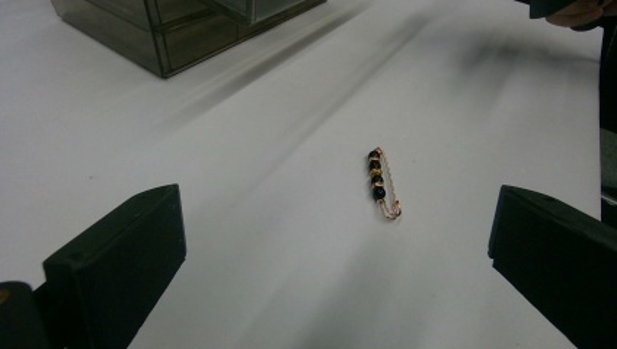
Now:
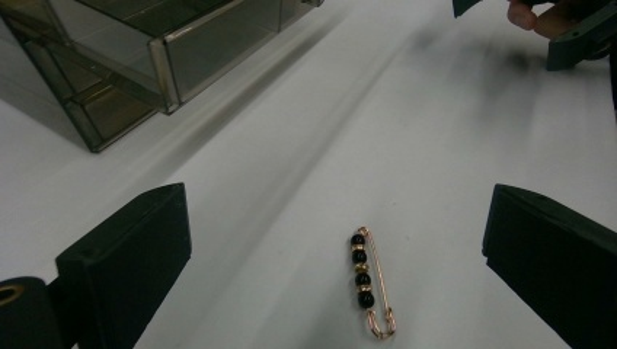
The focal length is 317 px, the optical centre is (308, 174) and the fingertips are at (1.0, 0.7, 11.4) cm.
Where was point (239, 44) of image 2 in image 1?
out of view
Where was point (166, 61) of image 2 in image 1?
out of view
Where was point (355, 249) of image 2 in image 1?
[372, 160]
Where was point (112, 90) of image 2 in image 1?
[193, 25]
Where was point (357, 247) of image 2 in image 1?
[373, 158]
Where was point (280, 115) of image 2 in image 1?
[312, 69]
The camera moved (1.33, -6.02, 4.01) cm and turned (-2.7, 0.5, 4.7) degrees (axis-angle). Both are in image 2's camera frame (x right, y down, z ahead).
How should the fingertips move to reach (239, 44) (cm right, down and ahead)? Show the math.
In image 1: out of view, so can't triangulate
Depth ≈ 15.3 cm
Right of the camera = (x - centre x) × depth / focal length = (239 - 308) × 15.3 / 317 = -3.3 cm
Down from the camera = (y - centre y) × depth / focal length = (44 - 174) × 15.3 / 317 = -6.3 cm
From the fingertips = (right, down, depth) - fingertips = (-3.3, -6.3, 15.3) - (1.0, 0.7, 11.4) = (-4.3, -7.0, 3.9) cm
Between the fingers? no
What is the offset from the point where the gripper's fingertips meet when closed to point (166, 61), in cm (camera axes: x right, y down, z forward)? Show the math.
In image 1: out of view, so can't triangulate
Depth ≈ 11.1 cm
Right of the camera = (x - centre x) × depth / focal length = (166 - 308) × 11.1 / 317 = -5.0 cm
Down from the camera = (y - centre y) × depth / focal length = (61 - 174) × 11.1 / 317 = -4.0 cm
From the fingertips = (right, down, depth) - fingertips = (-5.0, -4.0, 11.1) - (1.0, 0.7, 11.4) = (-6.0, -4.7, -0.3) cm
Between the fingers? no
